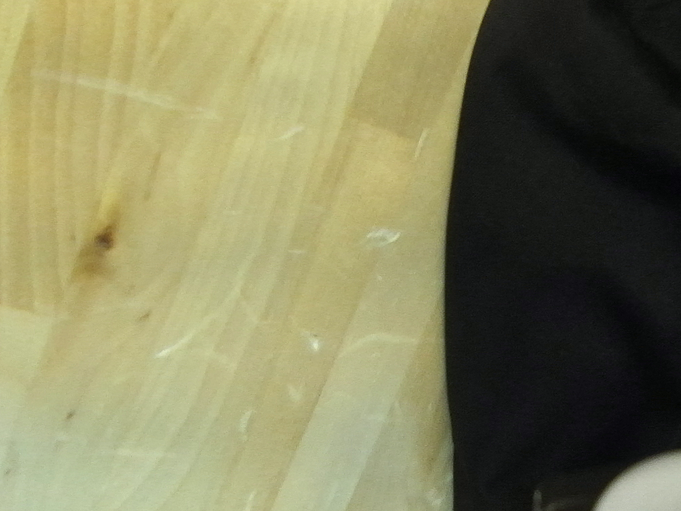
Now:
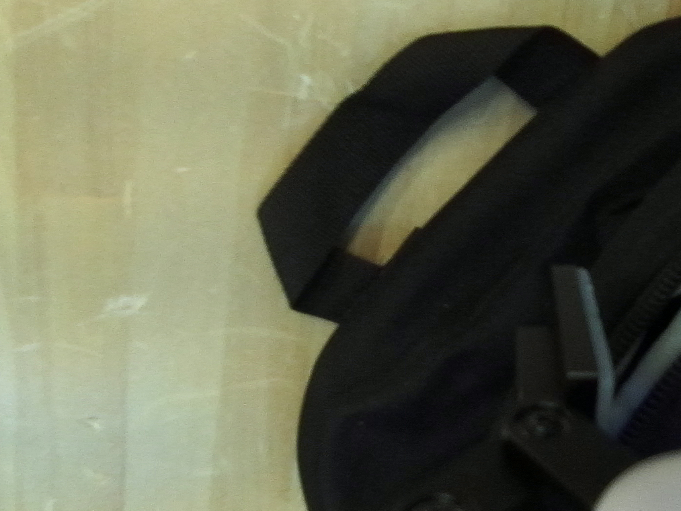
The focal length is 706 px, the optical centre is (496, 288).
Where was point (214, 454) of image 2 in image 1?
[391, 403]
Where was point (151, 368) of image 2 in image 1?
[378, 301]
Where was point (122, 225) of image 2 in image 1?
[407, 165]
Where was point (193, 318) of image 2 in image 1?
[425, 264]
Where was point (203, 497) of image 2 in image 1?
[367, 446]
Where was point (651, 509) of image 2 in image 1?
on the gripper
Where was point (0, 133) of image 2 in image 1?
[356, 61]
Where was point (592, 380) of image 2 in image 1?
on the gripper
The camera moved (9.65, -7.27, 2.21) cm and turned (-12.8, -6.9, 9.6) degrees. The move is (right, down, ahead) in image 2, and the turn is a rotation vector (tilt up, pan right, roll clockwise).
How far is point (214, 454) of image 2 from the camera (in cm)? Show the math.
Match in image 1: (391, 403)
Lens distortion: small
With the camera's turn undone = (391, 403) rotated by (12.8, 6.9, -9.6) degrees = (485, 253)
Disparity in x = 485 - 214 = 271 px
Pixels from centre = 485 - 496 = -11 px
Depth = (focal length × move right - pixels from centre × move ahead) / disparity = (706 × 9.65 - (-11) × 2.21) / 271 = (6812.9 - (-24.31)) / 271 = 6837.21 / 271 = 25.2 cm
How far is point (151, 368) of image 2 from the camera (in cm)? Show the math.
Match in image 1: (378, 301)
Lens distortion: small
With the camera's turn undone = (378, 301) rotated by (12.8, 6.9, -9.6) degrees = (453, 155)
Disparity in x = 453 - 151 = 302 px
Pixels from centre = 453 - 496 = -43 px
Depth = (focal length × move right - pixels from centre × move ahead) / disparity = (706 × 9.65 - (-43) × 2.21) / 302 = (6812.9 - (-95.03)) / 302 = 6907.93 / 302 = 22.9 cm
